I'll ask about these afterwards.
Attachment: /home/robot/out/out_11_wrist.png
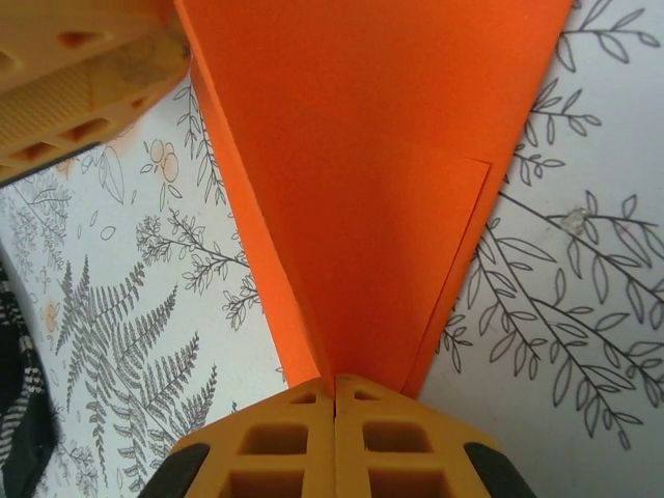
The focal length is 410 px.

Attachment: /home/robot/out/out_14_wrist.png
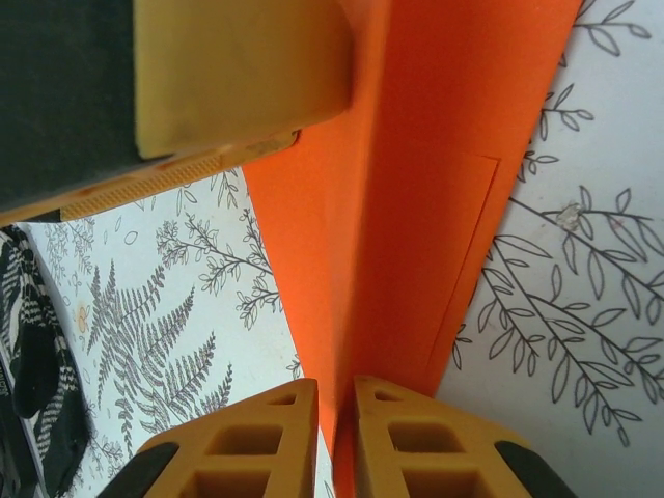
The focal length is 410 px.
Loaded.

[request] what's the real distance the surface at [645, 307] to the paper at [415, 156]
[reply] It's about 4.4 centimeters.
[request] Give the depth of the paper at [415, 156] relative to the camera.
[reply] It's roughly 7.6 centimeters from the lens.
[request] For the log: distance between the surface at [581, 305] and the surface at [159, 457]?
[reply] approx 7.1 centimeters
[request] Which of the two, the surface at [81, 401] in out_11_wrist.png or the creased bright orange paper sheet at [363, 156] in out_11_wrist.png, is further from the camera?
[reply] Probably the surface at [81, 401] in out_11_wrist.png.
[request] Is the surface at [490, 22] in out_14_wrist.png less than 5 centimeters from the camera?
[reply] No.
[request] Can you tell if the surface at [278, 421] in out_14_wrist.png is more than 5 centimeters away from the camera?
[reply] Yes.
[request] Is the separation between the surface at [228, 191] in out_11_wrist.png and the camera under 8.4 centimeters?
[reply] No.
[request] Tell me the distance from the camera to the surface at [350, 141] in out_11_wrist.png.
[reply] Maybe 8.3 centimeters.
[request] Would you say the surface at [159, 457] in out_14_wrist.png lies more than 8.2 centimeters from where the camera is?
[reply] No.
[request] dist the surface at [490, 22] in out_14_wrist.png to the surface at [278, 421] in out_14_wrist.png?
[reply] 7.7 centimeters or so.
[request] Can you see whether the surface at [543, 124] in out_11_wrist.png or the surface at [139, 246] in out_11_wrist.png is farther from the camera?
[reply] I think the surface at [139, 246] in out_11_wrist.png.
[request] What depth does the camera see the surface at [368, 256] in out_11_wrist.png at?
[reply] Close to 8.5 centimeters.
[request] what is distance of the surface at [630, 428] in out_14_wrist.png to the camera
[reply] I'd estimate 6.3 centimeters.
